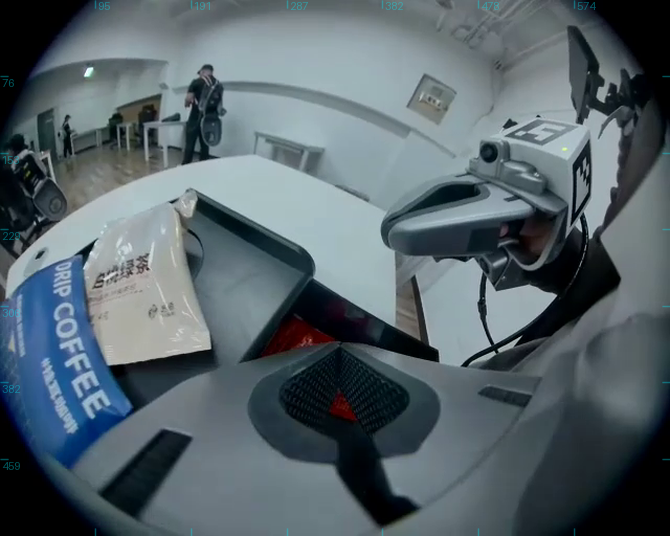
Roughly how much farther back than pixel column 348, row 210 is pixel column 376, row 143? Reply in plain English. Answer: Something like 1.079 metres.
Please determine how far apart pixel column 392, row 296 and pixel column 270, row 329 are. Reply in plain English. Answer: Somewhere around 0.219 metres.
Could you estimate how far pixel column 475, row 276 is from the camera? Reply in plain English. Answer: Depth: 0.939 metres.
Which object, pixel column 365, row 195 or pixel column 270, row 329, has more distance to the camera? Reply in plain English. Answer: Pixel column 365, row 195 is more distant.
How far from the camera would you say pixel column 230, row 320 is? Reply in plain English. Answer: Around 0.103 metres.
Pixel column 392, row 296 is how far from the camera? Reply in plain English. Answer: Its depth is about 0.270 metres.
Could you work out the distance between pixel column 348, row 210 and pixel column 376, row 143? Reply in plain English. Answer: Around 1.700 metres, point to point.
